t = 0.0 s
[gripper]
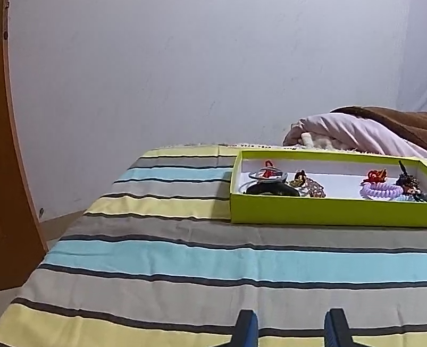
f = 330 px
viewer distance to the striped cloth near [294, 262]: 1ft
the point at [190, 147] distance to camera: 2ft
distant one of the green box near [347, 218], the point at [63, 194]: the point at [63, 194]
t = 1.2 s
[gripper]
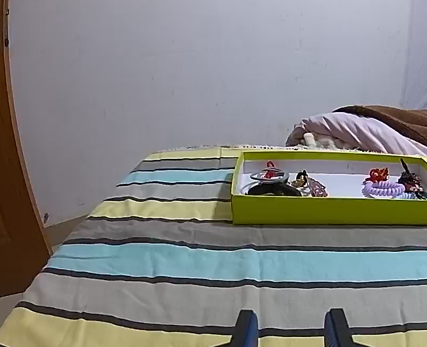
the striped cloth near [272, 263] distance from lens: 1ft
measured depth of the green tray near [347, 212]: 1ft
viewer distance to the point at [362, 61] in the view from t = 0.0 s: 5ft
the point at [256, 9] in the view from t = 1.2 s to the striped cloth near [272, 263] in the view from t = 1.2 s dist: 4ft
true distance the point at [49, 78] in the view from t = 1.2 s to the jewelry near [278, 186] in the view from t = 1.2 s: 4ft
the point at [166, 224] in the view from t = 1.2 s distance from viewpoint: 1ft
